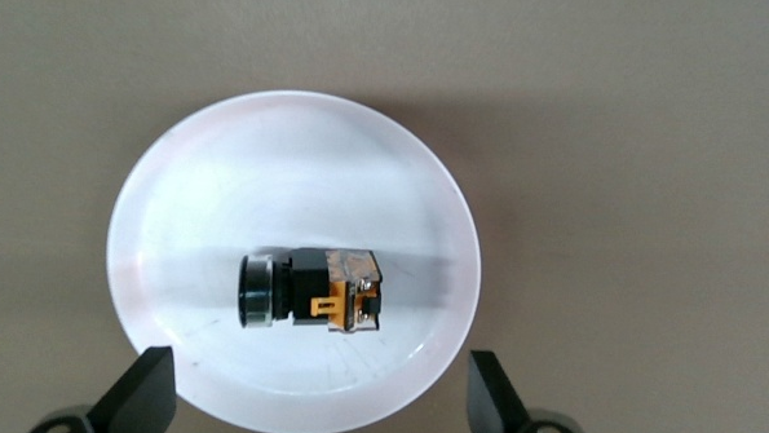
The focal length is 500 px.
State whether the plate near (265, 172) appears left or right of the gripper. Left.
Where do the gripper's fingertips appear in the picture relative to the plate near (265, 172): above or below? Below.
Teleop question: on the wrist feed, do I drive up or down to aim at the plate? Up.
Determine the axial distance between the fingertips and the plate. 9.7 cm.
